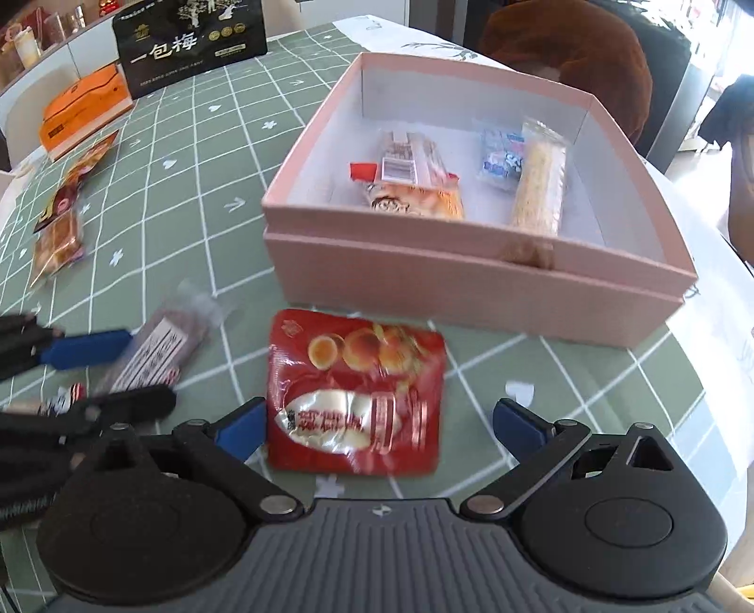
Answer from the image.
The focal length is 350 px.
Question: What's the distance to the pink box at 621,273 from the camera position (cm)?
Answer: The depth is 12.2 cm.

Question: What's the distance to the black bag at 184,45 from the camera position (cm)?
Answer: The depth is 34.6 cm.

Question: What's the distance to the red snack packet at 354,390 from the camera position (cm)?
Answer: The depth is 12.6 cm.

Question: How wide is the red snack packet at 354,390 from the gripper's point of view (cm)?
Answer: I'd put it at 6.5 cm.

